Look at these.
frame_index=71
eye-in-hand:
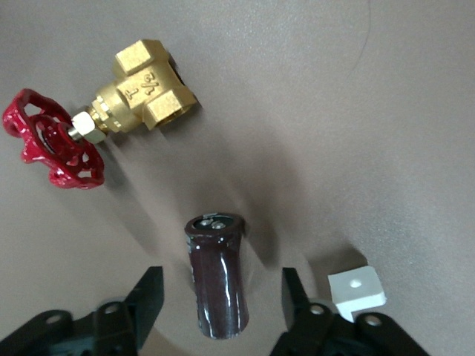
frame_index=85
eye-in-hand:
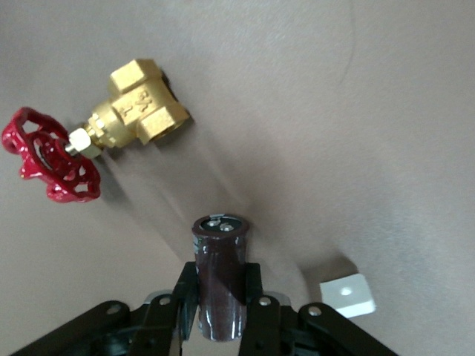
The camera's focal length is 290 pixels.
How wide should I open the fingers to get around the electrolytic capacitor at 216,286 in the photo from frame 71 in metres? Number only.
0.024
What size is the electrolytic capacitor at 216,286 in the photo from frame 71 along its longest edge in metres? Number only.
0.064
